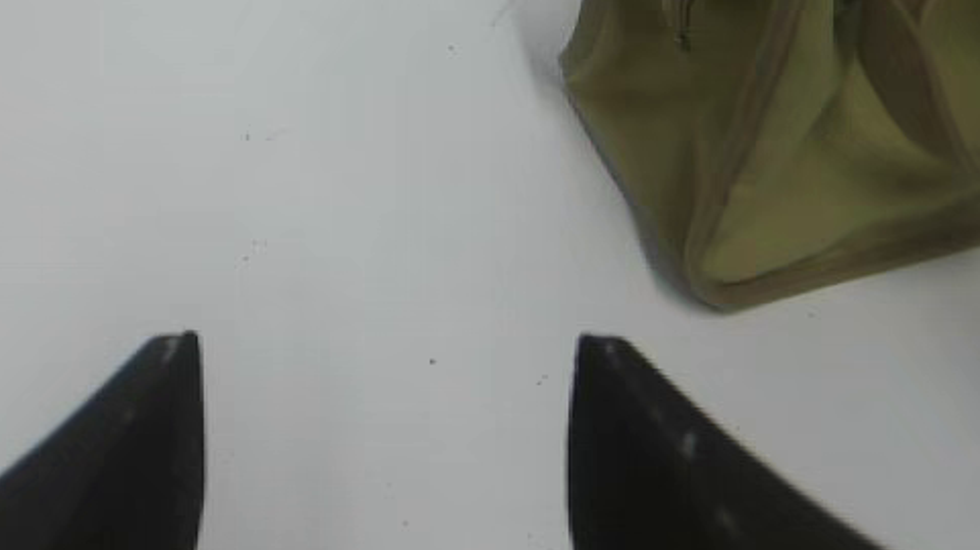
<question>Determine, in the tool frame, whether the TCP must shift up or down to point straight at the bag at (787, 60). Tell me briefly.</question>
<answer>You'd move down.</answer>
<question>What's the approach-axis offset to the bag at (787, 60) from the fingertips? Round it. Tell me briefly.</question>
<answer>22 centimeters along the approach axis.</answer>
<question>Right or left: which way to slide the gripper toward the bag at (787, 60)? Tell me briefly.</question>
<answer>The bag at (787, 60)? right.</answer>
